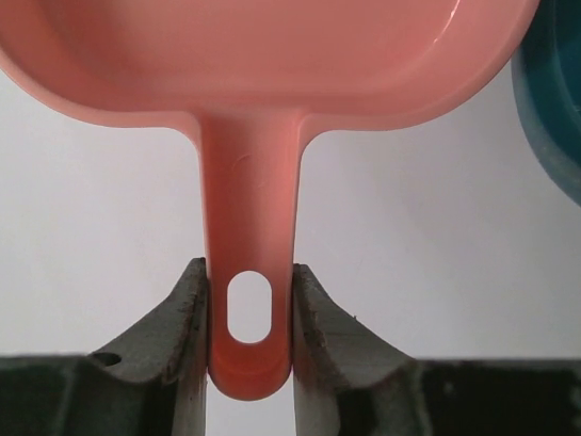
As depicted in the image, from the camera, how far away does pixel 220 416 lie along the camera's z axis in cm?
61.4

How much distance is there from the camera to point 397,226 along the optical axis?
1.488 ft

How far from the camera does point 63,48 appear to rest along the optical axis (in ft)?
0.416

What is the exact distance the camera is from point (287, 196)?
0.124 m

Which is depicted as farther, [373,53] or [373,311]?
[373,311]

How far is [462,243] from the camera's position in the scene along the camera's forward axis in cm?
45.0

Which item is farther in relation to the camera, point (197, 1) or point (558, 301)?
point (558, 301)

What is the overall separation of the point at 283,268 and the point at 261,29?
0.070 m

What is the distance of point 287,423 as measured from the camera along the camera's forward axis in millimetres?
598

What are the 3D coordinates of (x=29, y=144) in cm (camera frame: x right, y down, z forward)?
(-25.2, -7.1, 42.4)

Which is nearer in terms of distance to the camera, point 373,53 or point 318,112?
point 318,112

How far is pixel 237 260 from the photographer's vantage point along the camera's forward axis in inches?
5.09

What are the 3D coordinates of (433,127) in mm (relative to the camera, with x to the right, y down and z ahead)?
(125, -80, 410)

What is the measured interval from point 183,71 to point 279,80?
2.9cm

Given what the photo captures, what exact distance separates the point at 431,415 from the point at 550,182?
43.5cm

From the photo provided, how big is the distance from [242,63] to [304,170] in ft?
1.016

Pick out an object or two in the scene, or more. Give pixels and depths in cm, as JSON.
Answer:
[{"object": "dustpan", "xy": [247, 32], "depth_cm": 13.3}]

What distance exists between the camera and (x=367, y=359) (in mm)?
77
